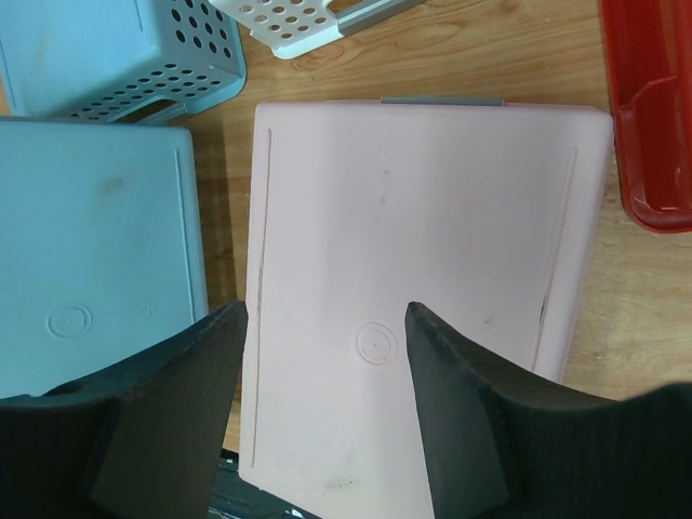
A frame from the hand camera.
Is the upturned pale pink plastic basket located at 433,239 nearer the camera than the spot at pixel 119,474, or is it the reverse?
A) the upturned pale pink plastic basket located at 433,239 B) the spot at pixel 119,474
B)
Work out how far the spot at pixel 242,335 is from the camera's viewpoint.
A) 9.9 cm B) 14.6 cm
B)
Okay, the spot at pixel 140,160 versus the spot at pixel 537,54: which one's closer to the camera?
A) the spot at pixel 537,54 B) the spot at pixel 140,160
A)
Of the spot at pixel 258,274 and the spot at pixel 483,404, which sits deeper in the scene?
A) the spot at pixel 258,274 B) the spot at pixel 483,404
A)
Need depth of the spot at pixel 80,500 from the camera.
A) 6.1 cm B) 4.3 cm C) 12.4 cm D) 8.7 cm
A)
What's the distance between the spot at pixel 537,54 and the upturned pale pink plastic basket located at 433,239?
A) 7.1 cm B) 3.6 cm C) 14.3 cm
C)
